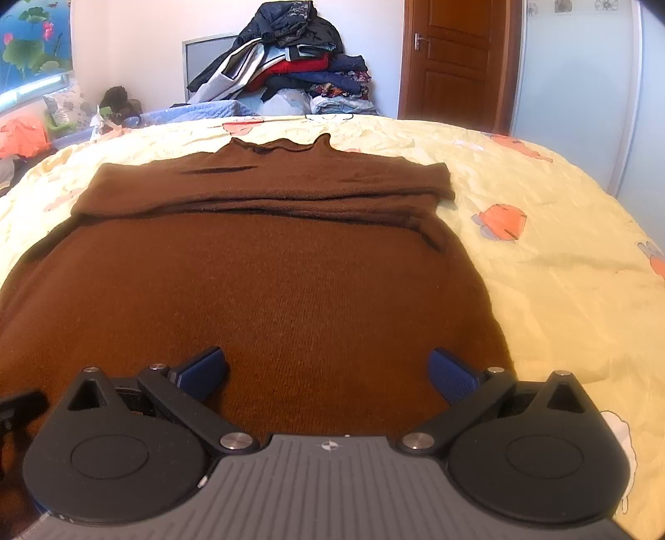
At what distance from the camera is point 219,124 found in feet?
1.87

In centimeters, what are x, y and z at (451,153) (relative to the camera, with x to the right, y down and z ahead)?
(18.6, -19.1, 41.8)

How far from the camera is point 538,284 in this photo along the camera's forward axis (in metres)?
0.18

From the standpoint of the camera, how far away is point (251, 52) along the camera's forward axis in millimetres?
1430

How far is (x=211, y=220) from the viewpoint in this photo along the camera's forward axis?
0.24 meters

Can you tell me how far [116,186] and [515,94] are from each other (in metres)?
1.48

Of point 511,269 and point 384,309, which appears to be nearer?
point 384,309

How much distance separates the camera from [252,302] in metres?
0.17

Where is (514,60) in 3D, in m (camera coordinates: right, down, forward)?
(0.812, -0.957, 0.922)

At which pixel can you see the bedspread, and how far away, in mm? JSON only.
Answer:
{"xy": [561, 270], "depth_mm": 196}

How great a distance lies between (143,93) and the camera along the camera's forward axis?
200.1 cm

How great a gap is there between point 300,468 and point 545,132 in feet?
4.29

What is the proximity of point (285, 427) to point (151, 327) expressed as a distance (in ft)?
0.31

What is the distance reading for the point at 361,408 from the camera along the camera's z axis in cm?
11.9

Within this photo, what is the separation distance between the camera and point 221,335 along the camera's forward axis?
0.15 metres

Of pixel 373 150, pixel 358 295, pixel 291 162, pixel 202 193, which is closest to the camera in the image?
pixel 358 295

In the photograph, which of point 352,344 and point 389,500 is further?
point 352,344

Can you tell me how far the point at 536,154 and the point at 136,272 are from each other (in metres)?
0.66
